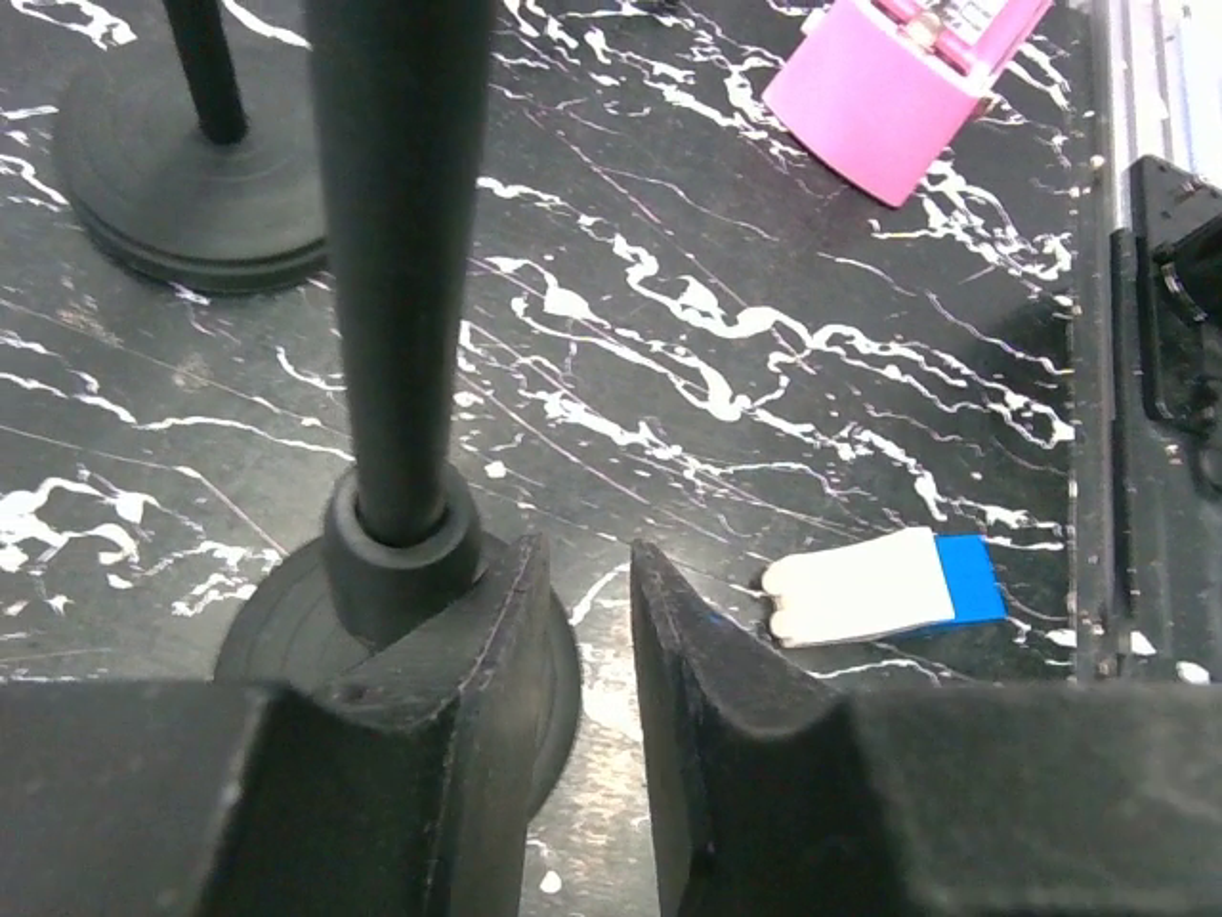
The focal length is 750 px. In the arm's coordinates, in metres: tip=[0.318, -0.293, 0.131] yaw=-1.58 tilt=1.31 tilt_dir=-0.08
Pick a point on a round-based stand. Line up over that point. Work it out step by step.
Round-based stand: pixel (201, 214)
Where the gripper would land: (496, 654)
Error right in the picture ≈ -0.116 m
Error up in the picture ≈ 0.141 m
Picture right, in the arm's axes = (cos(yaw), sin(yaw)) = (cos(-1.58), sin(-1.58)) = (-0.009, -1.000)
Picture up, in the arm's axes = (-sin(yaw), cos(yaw)) = (1.000, -0.009)
Move = error right × picture right + error up × picture up = -0.116 × (-0.009, -1.000) + 0.141 × (1.000, -0.009) = (0.142, 0.115) m
Goal = tip + move = (0.318, -0.293) + (0.142, 0.115) = (0.460, -0.178) m
Length of the move = √(0.142² + 0.115²) = 0.183 m
Lined up to begin with (within 0.02 m)? 0.183 ≥ 0.02, so no
